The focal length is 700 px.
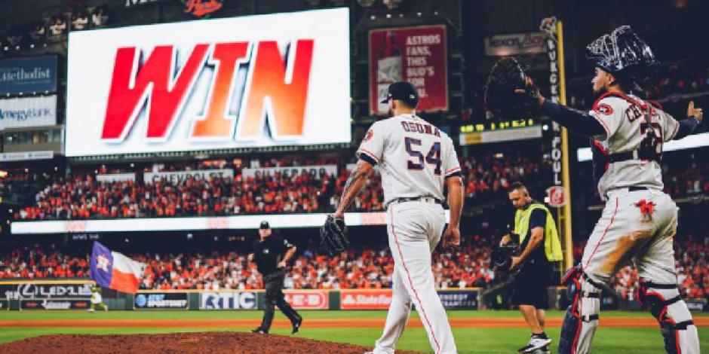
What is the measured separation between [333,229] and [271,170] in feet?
106

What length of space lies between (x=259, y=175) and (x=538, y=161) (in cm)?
1415

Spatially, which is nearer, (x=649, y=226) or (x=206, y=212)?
(x=649, y=226)

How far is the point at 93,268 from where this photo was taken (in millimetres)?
18891

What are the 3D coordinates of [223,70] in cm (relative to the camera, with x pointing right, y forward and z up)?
(-656, 3519, 535)

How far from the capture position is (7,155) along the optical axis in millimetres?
40062

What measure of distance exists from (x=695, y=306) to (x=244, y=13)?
1017 inches

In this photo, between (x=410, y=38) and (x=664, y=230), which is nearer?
(x=664, y=230)

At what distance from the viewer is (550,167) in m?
30.9

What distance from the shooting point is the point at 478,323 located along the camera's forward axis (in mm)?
16109

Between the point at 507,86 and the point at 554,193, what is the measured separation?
694 inches

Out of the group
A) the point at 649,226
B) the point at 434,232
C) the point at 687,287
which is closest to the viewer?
the point at 649,226

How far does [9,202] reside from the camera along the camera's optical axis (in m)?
38.2

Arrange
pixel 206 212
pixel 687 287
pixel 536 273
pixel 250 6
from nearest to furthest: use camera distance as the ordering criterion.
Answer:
pixel 536 273
pixel 687 287
pixel 206 212
pixel 250 6

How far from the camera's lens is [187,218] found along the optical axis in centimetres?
3294

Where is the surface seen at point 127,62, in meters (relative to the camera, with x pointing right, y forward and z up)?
(-11.80, 36.53, 5.95)

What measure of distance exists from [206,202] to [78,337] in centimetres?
2612

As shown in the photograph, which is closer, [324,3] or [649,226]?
[649,226]

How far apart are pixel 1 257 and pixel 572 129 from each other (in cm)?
3866

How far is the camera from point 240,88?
115 ft

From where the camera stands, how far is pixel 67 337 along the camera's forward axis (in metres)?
8.30

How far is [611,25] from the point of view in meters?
36.2

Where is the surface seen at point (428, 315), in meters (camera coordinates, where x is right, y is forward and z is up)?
(0.56, 5.39, -1.07)
